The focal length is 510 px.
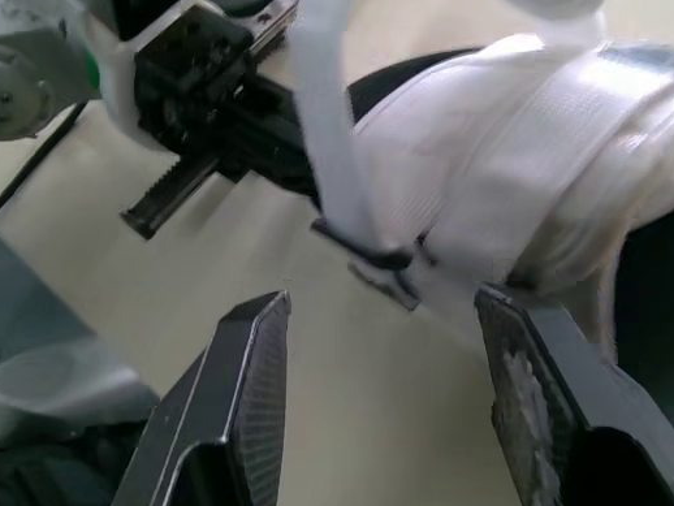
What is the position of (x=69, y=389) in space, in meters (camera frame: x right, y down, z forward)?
(-0.194, 0.099, 0.367)

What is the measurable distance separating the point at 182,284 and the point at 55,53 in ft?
0.348

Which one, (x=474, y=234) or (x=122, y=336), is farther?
(x=122, y=336)

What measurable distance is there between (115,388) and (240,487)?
35.7 centimetres

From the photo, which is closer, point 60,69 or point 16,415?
point 60,69

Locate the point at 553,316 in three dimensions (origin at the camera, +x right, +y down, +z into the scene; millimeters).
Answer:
(33, 10, 76)

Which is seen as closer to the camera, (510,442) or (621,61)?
(510,442)

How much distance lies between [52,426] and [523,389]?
0.379 metres

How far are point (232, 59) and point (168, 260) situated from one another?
0.327 ft

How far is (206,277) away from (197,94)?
3.21 inches

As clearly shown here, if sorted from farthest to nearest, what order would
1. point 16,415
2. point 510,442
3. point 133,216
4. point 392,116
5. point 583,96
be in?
1. point 16,415
2. point 133,216
3. point 392,116
4. point 583,96
5. point 510,442

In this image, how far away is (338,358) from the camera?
0.183 meters

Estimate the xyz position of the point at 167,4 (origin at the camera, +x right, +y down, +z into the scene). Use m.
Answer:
(-0.054, -0.080, 0.164)

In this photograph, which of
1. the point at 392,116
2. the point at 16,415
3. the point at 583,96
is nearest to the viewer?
the point at 583,96

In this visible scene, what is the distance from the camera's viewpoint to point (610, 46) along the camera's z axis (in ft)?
0.369

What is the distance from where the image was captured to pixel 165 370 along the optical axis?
210 mm

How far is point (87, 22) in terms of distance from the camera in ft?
0.547

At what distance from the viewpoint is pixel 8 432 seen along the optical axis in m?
0.351

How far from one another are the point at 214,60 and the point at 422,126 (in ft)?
0.276

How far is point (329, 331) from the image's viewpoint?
0.189m

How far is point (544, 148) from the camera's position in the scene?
10.4 cm

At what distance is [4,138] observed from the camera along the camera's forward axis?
0.743ft

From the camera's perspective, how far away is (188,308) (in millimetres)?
218
